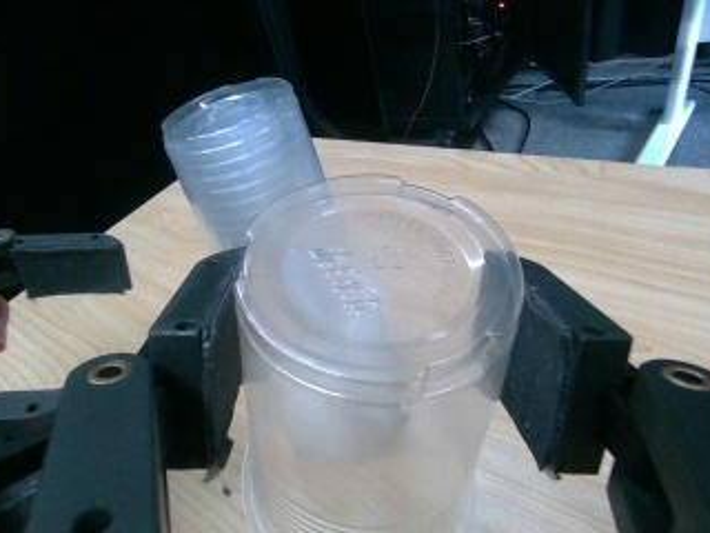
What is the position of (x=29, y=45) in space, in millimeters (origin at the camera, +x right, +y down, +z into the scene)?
(-663, -452, 927)

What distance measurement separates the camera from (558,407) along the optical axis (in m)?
0.08

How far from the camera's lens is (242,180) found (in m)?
0.16

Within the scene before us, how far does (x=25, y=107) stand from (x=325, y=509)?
1176 millimetres

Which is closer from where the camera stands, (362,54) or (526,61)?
(362,54)

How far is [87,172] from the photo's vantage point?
1.15 metres

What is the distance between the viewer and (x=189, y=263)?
1.428ft

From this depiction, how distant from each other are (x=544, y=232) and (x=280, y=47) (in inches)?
50.03

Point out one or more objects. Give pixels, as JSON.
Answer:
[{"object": "single clear cup", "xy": [378, 356]}]

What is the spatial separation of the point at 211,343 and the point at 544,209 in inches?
14.09

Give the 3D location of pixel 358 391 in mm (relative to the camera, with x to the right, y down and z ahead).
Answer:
(0, 19, 72)

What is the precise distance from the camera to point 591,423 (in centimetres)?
7.7

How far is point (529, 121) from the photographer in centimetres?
177.3

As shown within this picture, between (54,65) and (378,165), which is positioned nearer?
(378,165)

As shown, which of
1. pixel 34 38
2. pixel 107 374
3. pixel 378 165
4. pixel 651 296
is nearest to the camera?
pixel 107 374

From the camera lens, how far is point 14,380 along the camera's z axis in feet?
1.16

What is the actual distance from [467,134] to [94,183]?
1.24 metres

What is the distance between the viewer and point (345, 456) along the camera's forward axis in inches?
3.18
